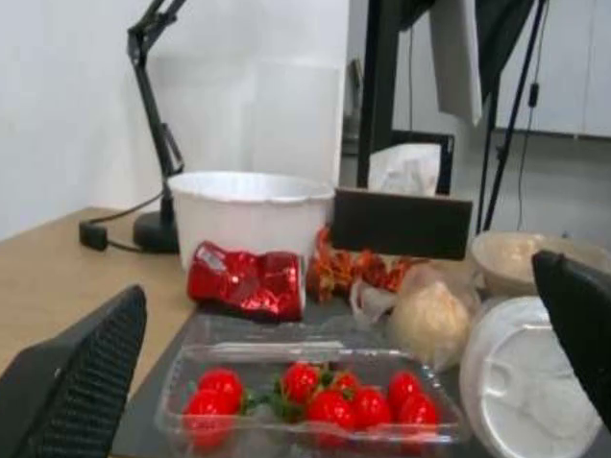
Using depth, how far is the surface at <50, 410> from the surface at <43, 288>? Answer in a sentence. The distance from the surface at <50, 410> to the surface at <43, 288> is 509 millimeters.
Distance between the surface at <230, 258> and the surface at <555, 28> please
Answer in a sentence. The distance separating the surface at <230, 258> and the surface at <555, 28> is roughly 2480 millimeters.
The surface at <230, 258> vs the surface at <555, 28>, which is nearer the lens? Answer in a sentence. Between the surface at <555, 28> and the surface at <230, 258>, the nearer to the camera turns out to be the surface at <230, 258>.
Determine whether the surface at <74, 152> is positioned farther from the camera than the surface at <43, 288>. Yes.
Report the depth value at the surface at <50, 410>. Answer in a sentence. The range from the camera to the surface at <50, 410> is 75 millimeters.
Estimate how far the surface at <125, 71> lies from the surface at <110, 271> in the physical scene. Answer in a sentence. The real-world distance between the surface at <110, 271> and the surface at <125, 71> is approximately 387 millimeters.
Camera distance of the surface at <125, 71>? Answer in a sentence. From the look of it, the surface at <125, 71> is 856 millimeters from the camera.
